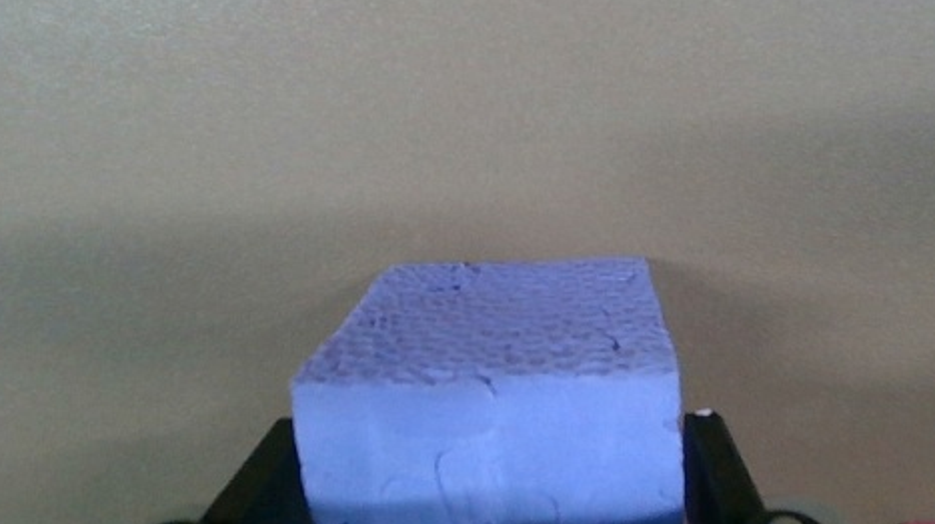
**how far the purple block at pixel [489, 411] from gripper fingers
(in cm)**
5.0 centimeters.

